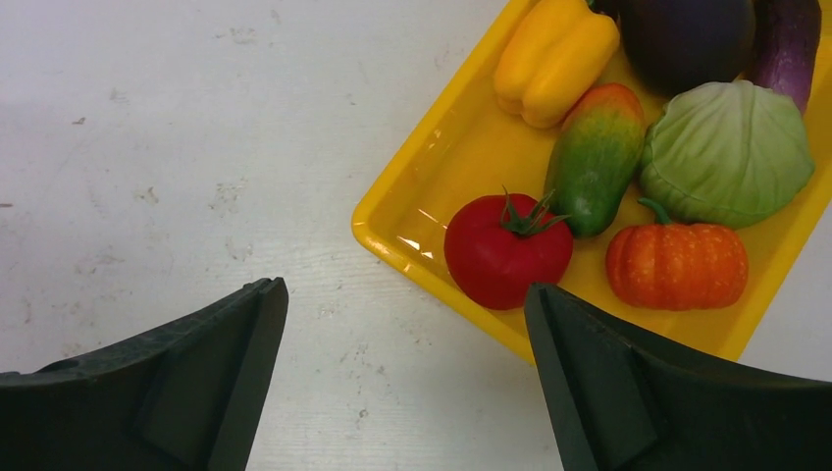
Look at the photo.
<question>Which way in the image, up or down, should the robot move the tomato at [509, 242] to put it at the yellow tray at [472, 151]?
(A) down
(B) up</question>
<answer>B</answer>
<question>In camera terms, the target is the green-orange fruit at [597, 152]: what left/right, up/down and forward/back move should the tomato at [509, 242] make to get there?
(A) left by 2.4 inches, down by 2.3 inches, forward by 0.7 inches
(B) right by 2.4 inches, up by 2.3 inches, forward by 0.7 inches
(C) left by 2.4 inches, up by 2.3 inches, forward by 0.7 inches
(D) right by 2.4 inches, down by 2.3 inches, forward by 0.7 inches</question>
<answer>B</answer>
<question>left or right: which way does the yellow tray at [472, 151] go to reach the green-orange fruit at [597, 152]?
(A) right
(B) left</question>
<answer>A</answer>
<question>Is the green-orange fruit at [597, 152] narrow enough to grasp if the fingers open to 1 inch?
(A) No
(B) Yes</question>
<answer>A</answer>
